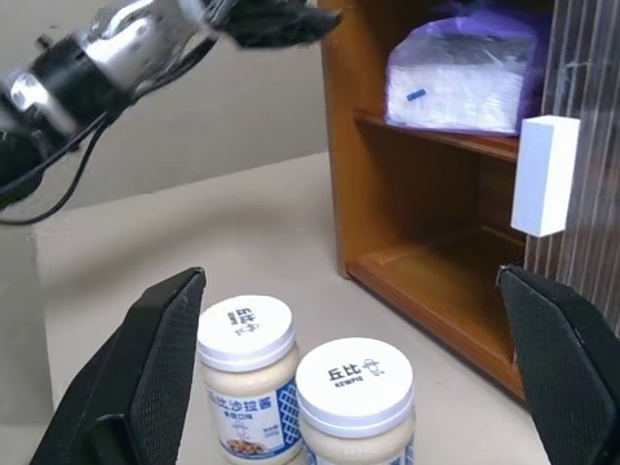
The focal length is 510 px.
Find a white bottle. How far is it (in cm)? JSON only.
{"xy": [353, 381], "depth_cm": 23.6}
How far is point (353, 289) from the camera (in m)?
0.472
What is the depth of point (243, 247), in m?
0.561
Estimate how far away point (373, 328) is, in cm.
41.7
